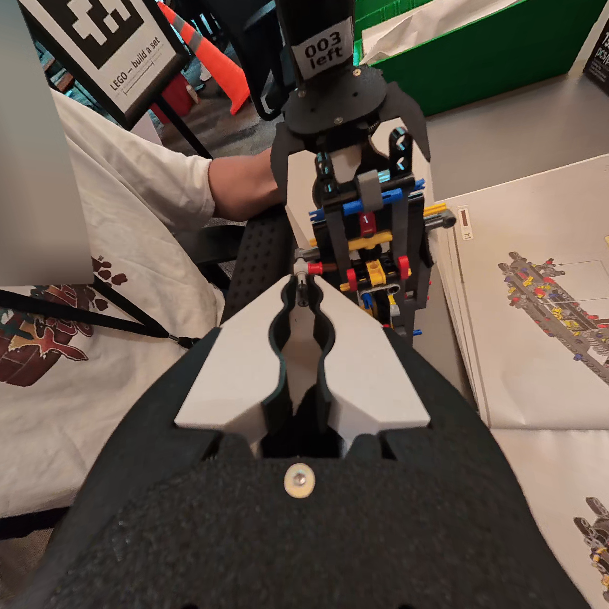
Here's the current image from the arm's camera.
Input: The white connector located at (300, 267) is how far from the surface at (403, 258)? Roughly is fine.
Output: Roughly 6 cm.
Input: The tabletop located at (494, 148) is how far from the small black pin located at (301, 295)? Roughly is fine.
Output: Roughly 37 cm.
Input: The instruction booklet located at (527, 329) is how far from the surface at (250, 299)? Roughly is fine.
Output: Roughly 32 cm.
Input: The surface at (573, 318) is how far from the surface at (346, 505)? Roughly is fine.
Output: Roughly 30 cm.
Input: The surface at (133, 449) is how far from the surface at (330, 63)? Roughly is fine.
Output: Roughly 25 cm.
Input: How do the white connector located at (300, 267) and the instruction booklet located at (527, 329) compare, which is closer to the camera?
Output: The white connector.
